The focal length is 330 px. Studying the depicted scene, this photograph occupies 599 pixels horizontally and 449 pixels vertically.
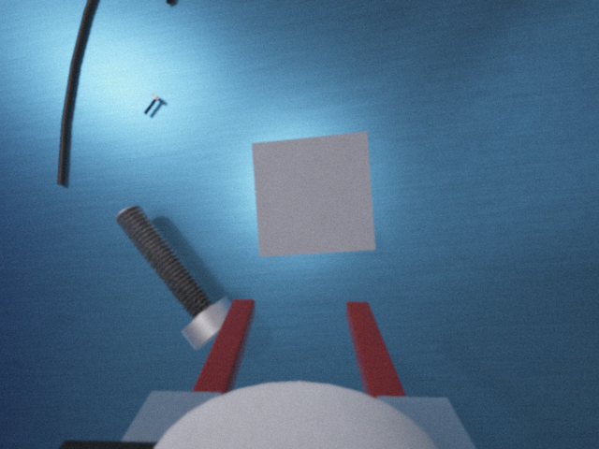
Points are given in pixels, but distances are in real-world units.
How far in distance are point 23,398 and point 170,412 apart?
0.282m

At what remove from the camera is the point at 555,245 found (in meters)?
0.221

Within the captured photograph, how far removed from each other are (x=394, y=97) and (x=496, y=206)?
0.342 feet

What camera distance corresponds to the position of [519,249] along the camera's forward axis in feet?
0.733

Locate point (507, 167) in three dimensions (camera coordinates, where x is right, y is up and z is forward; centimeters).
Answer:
(14.3, 3.9, 22.4)

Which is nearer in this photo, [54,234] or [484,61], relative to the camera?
[484,61]

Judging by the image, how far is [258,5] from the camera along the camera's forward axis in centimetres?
24.5

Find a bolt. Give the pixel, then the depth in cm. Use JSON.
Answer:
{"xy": [174, 277], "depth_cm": 22.6}

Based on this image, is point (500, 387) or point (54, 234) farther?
point (54, 234)

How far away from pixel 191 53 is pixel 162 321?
0.689 ft

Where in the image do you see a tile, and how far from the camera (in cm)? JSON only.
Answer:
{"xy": [314, 195], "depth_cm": 23.3}

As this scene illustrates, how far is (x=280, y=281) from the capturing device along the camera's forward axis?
9.62 inches

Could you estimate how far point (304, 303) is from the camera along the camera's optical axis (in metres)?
0.242

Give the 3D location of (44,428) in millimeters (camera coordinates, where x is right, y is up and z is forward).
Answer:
(-212, -170, 270)

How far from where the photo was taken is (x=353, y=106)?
0.237 m

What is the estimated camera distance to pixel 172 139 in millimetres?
254

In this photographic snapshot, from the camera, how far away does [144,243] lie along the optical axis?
228 millimetres

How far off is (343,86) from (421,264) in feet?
0.460
